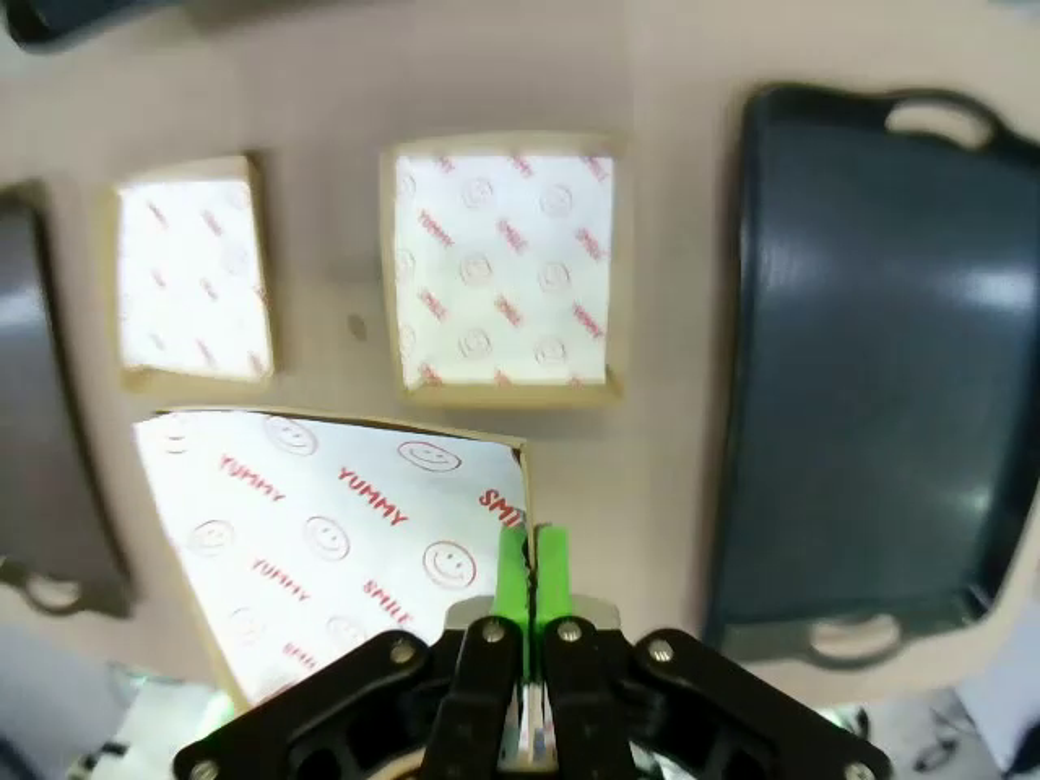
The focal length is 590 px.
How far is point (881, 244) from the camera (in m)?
0.309
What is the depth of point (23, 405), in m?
0.387
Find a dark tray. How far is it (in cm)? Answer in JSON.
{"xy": [883, 447], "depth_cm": 35.5}
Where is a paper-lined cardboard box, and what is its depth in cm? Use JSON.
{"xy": [507, 228], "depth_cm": 32.6}
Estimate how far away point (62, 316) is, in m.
0.360
